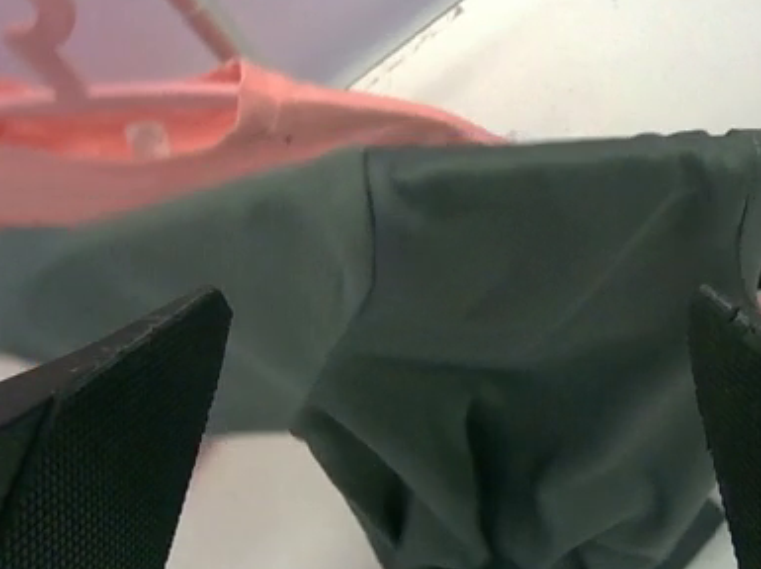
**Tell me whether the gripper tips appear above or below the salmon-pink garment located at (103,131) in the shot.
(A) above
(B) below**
(B)

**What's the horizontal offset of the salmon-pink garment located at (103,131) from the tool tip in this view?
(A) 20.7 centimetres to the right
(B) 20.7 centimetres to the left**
(B)

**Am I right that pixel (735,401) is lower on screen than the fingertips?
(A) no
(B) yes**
(B)

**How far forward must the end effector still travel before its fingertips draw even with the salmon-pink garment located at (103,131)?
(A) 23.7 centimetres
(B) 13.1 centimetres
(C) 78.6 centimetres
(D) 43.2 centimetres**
(A)

